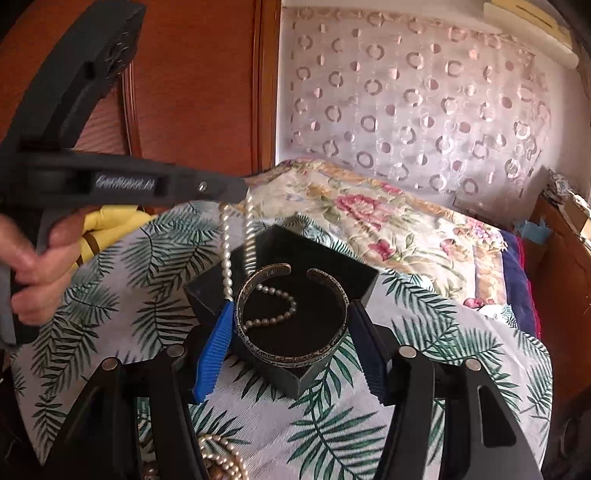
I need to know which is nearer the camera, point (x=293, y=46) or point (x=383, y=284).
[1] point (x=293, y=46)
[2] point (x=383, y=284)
[2]
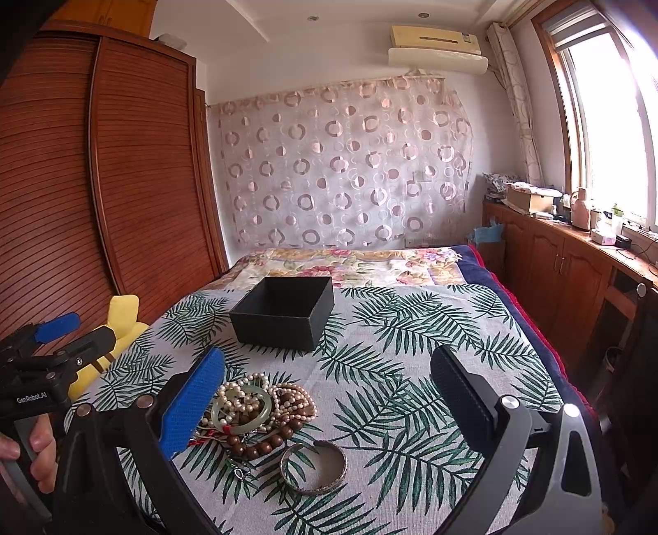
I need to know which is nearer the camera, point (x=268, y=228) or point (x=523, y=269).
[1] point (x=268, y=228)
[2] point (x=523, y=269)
[2]
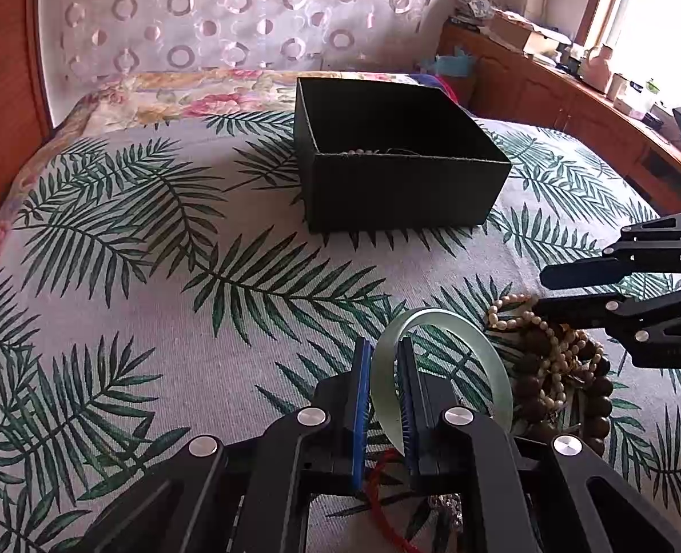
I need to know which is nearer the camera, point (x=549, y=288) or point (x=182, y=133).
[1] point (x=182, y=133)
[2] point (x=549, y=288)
[2]
